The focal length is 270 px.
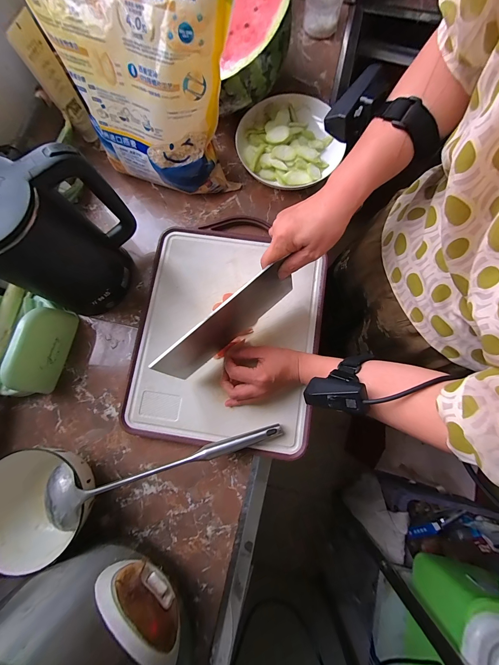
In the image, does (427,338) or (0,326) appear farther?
(0,326)

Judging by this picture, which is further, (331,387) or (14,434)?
(14,434)

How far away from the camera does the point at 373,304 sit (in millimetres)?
389

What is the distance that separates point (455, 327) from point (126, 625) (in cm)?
46.1

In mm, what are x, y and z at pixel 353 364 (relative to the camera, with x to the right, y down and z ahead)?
(132, 41, 339)

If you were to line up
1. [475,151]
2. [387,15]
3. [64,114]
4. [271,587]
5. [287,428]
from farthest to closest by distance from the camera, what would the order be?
[271,587], [387,15], [64,114], [287,428], [475,151]

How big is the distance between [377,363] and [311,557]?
126.6cm

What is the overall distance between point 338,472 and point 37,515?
3.702 ft

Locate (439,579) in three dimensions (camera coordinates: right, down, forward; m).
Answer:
(0.402, 0.523, 0.566)

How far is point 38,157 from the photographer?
0.290 m

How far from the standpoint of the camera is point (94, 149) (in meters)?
0.545

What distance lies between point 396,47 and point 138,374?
95.4 centimetres

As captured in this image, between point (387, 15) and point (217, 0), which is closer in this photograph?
point (217, 0)

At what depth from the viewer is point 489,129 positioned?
17.2 centimetres

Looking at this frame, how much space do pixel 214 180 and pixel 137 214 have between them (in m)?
0.166

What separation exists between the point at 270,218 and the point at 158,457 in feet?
1.518

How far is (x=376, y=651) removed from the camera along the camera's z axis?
0.640 meters

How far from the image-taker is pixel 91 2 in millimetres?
302

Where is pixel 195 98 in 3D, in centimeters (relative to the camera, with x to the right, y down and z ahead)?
(-7.2, -31.7, 36.2)

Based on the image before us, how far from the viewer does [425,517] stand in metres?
0.864

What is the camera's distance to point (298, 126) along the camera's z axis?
51.6 cm

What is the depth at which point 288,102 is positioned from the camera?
1.700 ft

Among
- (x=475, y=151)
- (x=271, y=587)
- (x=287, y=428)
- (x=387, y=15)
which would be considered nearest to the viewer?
(x=475, y=151)
